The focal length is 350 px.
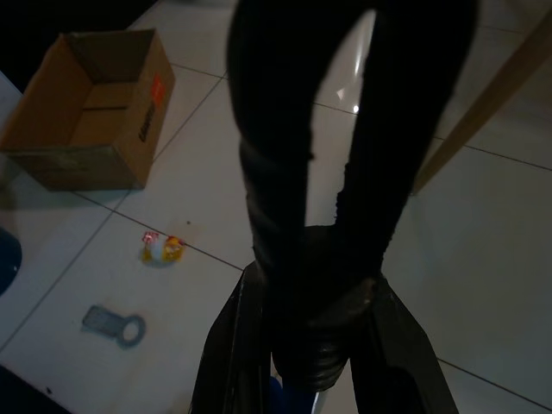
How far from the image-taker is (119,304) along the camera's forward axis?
80.0 centimetres

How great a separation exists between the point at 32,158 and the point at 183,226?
1.303 feet

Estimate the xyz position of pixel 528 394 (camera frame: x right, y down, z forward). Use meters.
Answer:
(0.474, 0.354, 0.652)

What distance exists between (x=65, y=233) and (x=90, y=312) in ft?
0.793

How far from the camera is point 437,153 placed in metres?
0.758

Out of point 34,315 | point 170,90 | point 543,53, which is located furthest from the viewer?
point 170,90

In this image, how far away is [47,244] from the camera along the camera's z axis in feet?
2.932

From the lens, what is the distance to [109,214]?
3.032 feet

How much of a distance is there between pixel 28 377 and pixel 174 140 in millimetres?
670

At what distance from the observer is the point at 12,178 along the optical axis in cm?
100.6

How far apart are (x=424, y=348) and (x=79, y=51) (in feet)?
4.208

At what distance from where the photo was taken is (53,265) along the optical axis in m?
0.864

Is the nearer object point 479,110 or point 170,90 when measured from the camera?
point 479,110

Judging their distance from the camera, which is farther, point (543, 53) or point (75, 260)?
point (75, 260)

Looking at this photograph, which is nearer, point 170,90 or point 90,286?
point 90,286

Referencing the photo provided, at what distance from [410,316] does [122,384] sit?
2.638 feet

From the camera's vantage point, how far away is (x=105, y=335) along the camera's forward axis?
767 millimetres

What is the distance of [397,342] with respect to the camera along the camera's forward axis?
6.9cm

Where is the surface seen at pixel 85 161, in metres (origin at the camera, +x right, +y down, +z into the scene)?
(-0.464, -0.106, 0.851)

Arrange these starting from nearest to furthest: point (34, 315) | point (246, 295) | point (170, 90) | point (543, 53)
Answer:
point (246, 295) < point (543, 53) < point (34, 315) < point (170, 90)

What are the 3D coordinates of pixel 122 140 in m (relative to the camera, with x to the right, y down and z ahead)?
(-0.369, -0.156, 0.836)

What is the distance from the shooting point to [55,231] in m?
0.912

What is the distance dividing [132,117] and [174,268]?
39.7 cm
